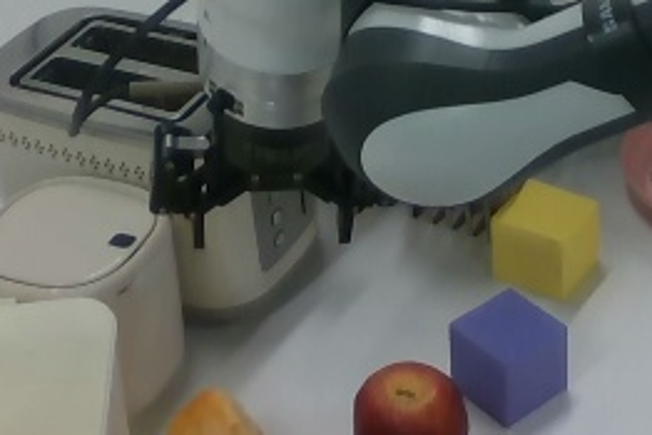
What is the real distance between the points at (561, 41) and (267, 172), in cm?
26.4
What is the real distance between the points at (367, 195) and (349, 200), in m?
0.013
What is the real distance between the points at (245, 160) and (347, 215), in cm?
11.4
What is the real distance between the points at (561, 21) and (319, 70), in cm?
17.3
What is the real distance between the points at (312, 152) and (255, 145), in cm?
3.3
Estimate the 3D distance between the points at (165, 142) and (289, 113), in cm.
11.5
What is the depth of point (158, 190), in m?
0.897
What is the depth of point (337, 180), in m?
0.913
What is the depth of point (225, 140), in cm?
84.6
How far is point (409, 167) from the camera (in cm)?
66.3
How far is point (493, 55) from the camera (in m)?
0.643
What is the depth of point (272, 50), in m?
0.757
